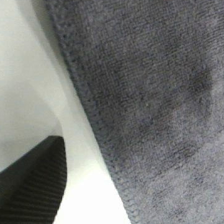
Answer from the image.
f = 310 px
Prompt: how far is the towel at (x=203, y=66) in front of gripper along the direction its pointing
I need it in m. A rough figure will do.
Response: 0.04 meters from the fingertips.

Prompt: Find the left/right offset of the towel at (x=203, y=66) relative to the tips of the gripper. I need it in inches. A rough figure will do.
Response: 1 inch right.

